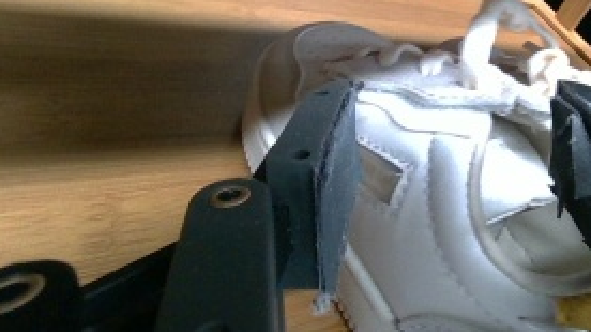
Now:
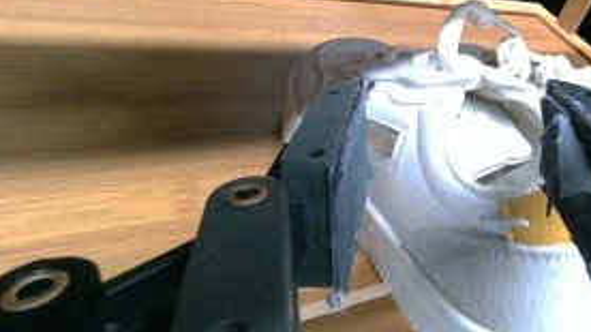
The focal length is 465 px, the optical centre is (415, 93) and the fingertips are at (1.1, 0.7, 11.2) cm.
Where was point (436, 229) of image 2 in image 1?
[449, 318]
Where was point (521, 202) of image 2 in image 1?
[582, 302]
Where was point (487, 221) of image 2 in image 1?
[529, 324]
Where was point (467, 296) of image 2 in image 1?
out of view
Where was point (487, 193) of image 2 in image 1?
[532, 285]
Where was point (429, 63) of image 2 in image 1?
[443, 73]
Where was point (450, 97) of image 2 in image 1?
[474, 128]
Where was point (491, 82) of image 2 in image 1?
[524, 106]
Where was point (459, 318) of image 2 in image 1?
out of view
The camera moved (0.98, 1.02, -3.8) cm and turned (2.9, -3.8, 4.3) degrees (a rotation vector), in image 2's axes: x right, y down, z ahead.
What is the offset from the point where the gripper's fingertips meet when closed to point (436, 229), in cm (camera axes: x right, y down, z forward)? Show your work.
Match in image 1: (449, 318)
Lens distortion: small
With the camera's turn undone = (449, 318) rotated by (-2.9, 3.8, -4.3) degrees = (500, 345)
Disparity in y = 345 - 229 = 116 px
Pixels from centre = 345 - 93 = 252 px
Depth = (focal length · move down - pixels from centre · move ahead) / disparity = (465 · 1.02 - 252 · (-3.8)) / 116 = (474.3 - (-957.6)) / 116 = 1431.9 / 116 = 12.3 cm
Right of the camera = (x - centre x) · depth / focal length = (436 - 415) · 12.3 / 465 = 0.6 cm
Down from the camera = (y - centre y) · depth / focal length = (229 - 93) · 12.3 / 465 = 3.6 cm
Offset = (right, down, depth) - fingertips = (0.6, 3.6, 12.3) - (1.1, 0.7, 11.2) = (-0.5, 2.9, 1.1) cm
Between the fingers? no
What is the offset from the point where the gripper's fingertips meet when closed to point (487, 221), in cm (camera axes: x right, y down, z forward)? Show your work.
Match in image 1: (529, 324)
Lens distortion: small
With the camera's turn undone = (529, 324) rotated by (-2.9, 3.8, -4.3) degrees = (585, 348)
Disparity in y = 348 - 221 = 127 px
Pixels from centre = 348 - 93 = 255 px
Depth = (focal length · move down - pixels from centre · move ahead) / disparity = (465 · 1.02 - 255 · (-3.8)) / 127 = (474.3 - (-969)) / 127 = 1443.3 / 127 = 11.4 cm
Right of the camera = (x - centre x) · depth / focal length = (487 - 415) · 11.4 / 465 = 1.8 cm
Down from the camera = (y - centre y) · depth / focal length = (221 - 93) · 11.4 / 465 = 3.1 cm
Offset = (right, down, depth) - fingertips = (1.8, 3.1, 11.4) - (1.1, 0.7, 11.2) = (0.7, 2.4, 0.2) cm
Between the fingers? no
